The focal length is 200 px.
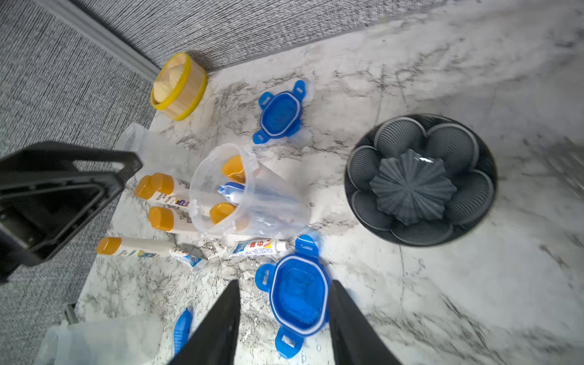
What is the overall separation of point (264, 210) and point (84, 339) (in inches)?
13.65

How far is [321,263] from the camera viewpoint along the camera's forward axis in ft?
0.85

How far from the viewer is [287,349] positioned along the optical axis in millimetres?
239

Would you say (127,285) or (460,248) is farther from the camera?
(127,285)

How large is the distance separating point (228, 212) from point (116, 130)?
0.72m

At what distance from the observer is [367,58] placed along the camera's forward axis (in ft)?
1.04

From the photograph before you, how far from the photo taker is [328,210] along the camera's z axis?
10.86 inches

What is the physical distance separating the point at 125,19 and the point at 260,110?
50.4 cm

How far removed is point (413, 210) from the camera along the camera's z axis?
0.21 metres

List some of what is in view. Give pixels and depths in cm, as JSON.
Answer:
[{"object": "tube", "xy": [257, 247], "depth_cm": 29.5}, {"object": "lid", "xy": [298, 296], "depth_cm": 25.9}]

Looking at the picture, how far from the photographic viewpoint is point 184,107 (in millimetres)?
548

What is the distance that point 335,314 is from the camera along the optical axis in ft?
0.27

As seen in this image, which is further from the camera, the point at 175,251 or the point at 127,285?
the point at 127,285

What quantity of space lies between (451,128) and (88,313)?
839 mm

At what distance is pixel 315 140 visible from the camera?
32.3 centimetres

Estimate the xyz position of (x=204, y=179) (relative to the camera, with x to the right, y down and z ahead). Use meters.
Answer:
(-0.083, 0.003, 0.211)

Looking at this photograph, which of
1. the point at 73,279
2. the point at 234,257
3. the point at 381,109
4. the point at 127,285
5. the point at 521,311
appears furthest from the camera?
the point at 73,279

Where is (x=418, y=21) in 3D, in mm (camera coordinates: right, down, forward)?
(191, -205, 289)
